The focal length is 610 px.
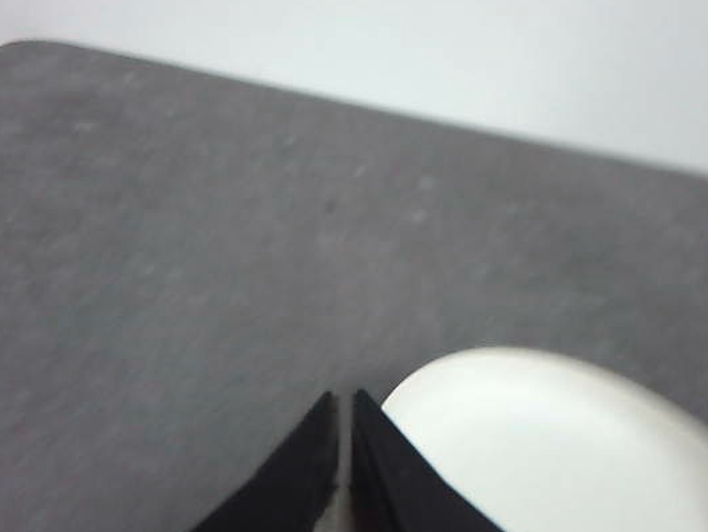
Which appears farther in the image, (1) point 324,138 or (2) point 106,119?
(1) point 324,138

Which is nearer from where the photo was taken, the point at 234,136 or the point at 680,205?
the point at 234,136

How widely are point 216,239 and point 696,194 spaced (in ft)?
1.988

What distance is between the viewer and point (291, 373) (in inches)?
12.54

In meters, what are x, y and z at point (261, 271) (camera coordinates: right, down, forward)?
(-0.060, 0.003, 0.391)

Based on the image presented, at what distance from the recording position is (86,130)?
50.5 cm

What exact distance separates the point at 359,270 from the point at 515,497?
0.612ft

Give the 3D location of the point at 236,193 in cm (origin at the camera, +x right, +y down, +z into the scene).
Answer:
(-9.2, -5.7, 47.3)

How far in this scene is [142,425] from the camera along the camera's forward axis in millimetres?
268

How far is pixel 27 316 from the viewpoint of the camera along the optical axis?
0.307 m

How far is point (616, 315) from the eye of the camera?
1.483ft

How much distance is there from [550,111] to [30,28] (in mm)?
600

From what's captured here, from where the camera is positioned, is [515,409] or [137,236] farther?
[137,236]

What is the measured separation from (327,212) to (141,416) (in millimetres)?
248

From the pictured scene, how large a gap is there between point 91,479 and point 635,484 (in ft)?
0.831

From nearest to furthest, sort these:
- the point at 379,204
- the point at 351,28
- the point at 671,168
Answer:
the point at 379,204 < the point at 351,28 < the point at 671,168

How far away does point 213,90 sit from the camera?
0.660 m

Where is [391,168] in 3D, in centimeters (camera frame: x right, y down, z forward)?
(3.7, -9.6, 59.5)

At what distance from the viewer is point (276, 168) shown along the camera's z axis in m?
0.533

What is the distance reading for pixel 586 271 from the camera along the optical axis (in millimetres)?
502

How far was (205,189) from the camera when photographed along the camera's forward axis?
468 mm

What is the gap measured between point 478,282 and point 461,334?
0.072 meters

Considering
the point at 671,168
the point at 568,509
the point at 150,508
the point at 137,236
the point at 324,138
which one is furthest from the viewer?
the point at 671,168
